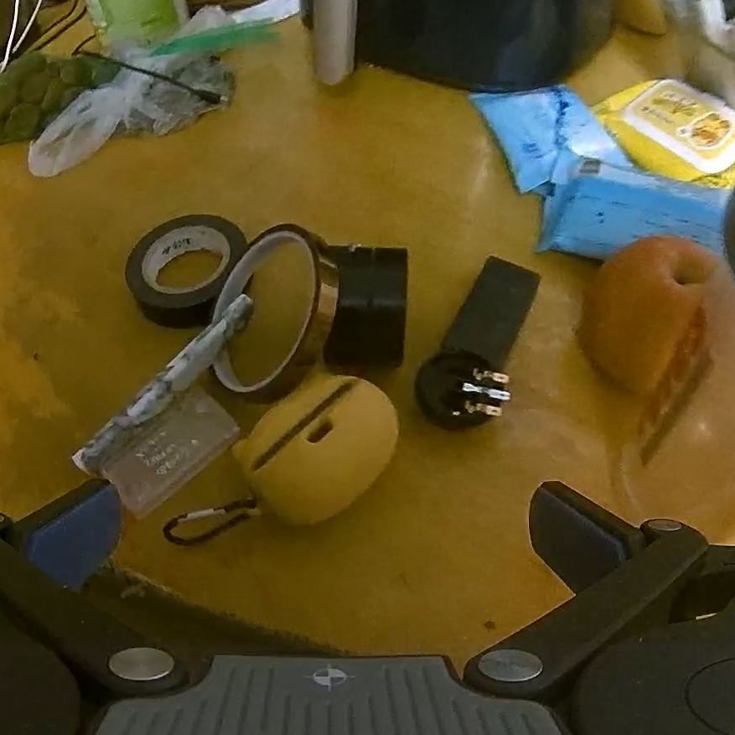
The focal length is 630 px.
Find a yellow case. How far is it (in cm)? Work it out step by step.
Pixel: (316, 448)
Edges: (257, 507), (381, 391)
Size in the image = sqrt((381 - 257)^2 + (507 - 391)^2) = 170 px
Actual size ≈ 7.1 cm
Depth = focal length * actual size / size in the image = 630 * 7.1 / 170 = 26.3 cm
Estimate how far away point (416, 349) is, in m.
0.322
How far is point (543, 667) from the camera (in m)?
0.057
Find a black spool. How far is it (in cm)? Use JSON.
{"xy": [364, 306], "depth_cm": 27.3}
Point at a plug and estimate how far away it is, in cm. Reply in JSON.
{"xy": [461, 390], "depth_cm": 28.3}
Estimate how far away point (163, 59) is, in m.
0.457
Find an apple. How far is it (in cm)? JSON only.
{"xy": [641, 310], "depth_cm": 25.9}
